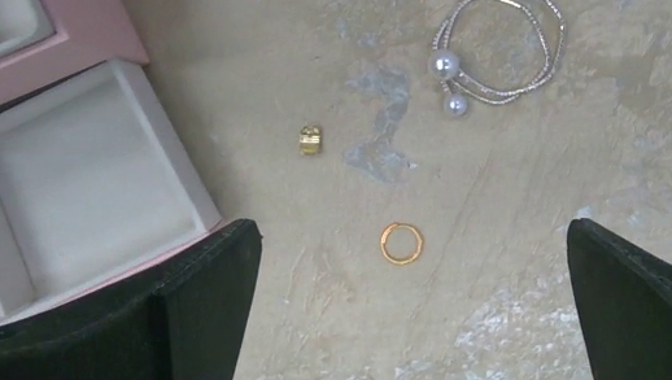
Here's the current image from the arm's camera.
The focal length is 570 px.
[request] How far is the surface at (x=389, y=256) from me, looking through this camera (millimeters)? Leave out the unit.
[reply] 291
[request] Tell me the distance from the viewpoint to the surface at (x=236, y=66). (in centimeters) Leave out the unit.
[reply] 28.6
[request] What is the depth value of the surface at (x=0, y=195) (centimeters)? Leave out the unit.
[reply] 29.2
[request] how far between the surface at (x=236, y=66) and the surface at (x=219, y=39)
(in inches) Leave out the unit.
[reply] 0.6
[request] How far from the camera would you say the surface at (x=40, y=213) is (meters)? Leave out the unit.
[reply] 0.293
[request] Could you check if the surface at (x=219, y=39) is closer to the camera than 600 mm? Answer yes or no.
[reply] yes
